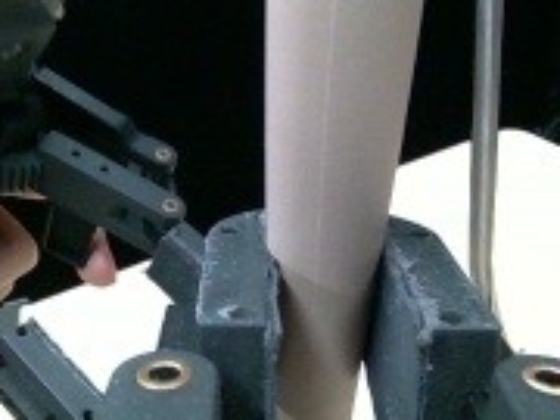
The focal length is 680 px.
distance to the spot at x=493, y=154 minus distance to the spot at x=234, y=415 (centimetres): 10.1
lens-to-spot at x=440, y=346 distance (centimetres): 7.4
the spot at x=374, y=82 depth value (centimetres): 7.5
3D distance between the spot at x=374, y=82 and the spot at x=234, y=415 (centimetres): 4.0
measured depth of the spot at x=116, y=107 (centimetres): 113.5
